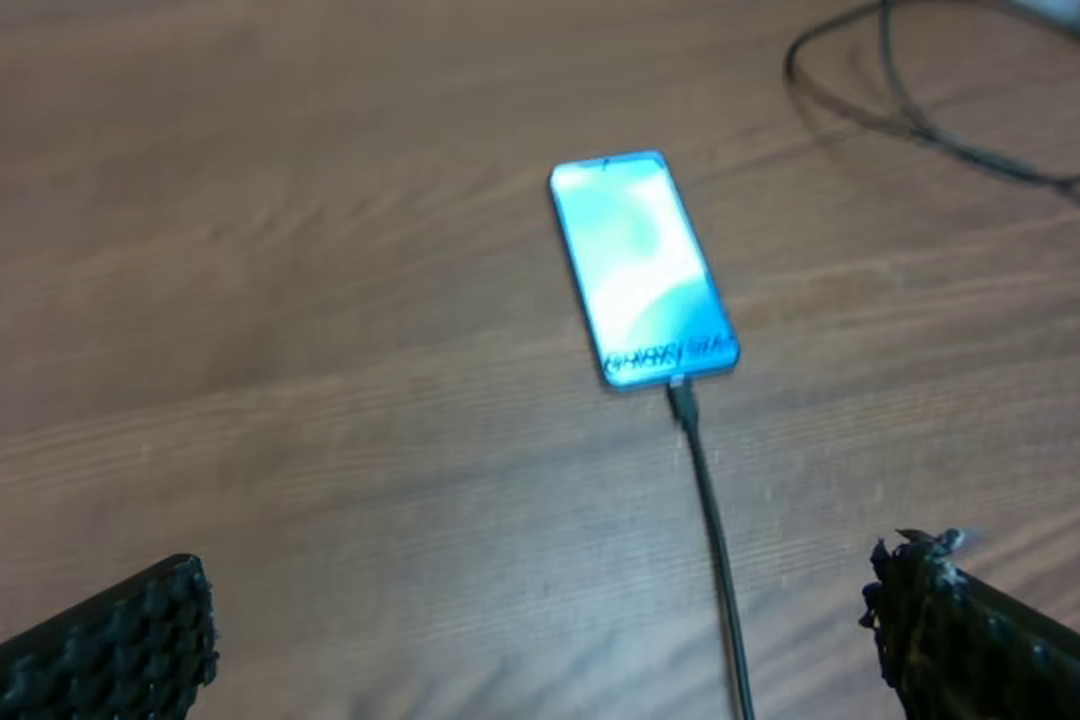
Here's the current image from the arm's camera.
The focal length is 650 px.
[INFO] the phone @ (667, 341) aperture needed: 7.5 cm
